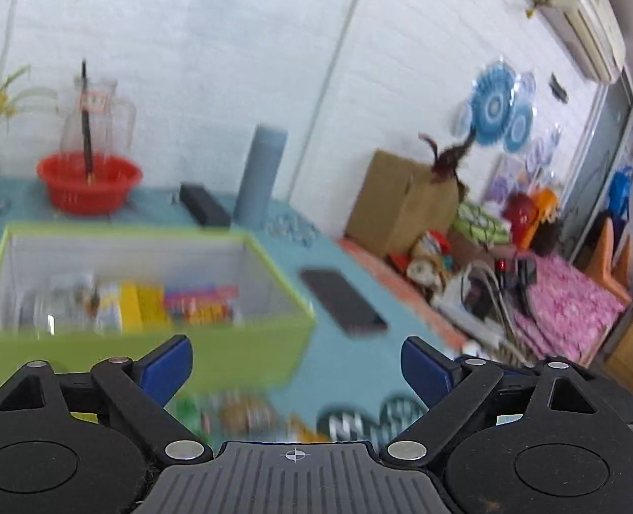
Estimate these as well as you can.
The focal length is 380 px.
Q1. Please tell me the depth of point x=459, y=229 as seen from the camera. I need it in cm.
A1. The depth is 106.4 cm.

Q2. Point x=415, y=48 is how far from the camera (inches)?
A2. Maybe 33.6 in.

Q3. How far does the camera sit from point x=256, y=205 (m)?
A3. Depth: 0.677 m.

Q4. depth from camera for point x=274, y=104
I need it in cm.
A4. The depth is 75.8 cm.

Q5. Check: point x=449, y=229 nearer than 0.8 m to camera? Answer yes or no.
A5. No

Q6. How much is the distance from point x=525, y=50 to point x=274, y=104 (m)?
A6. Close to 1.025 m.

